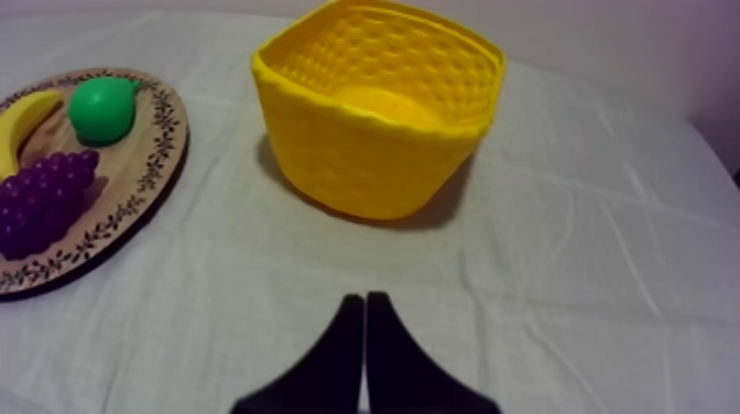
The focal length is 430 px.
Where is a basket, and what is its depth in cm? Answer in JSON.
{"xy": [379, 78], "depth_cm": 46.5}
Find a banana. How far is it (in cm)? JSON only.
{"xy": [26, 112], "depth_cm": 31.9}
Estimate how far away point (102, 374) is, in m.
0.214
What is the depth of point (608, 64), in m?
0.637
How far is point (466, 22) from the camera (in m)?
0.607
